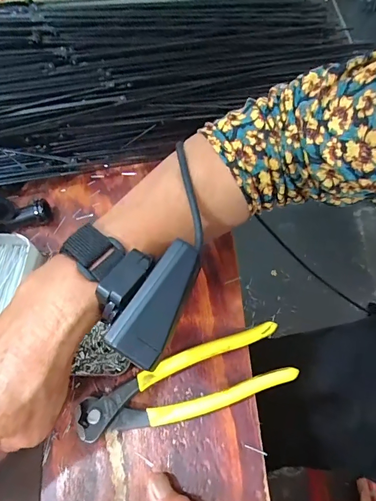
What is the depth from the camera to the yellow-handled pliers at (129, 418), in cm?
28.8
